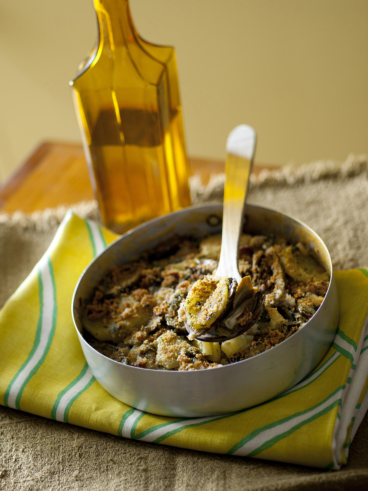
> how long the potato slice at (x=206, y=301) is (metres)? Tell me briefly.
Maybe 0.048 metres.
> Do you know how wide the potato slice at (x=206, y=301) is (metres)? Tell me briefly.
Somewhere near 0.031 metres.
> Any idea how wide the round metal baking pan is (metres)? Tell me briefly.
About 0.201 metres across.
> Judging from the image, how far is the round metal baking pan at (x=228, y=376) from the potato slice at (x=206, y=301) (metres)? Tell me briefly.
0.070 metres or so.
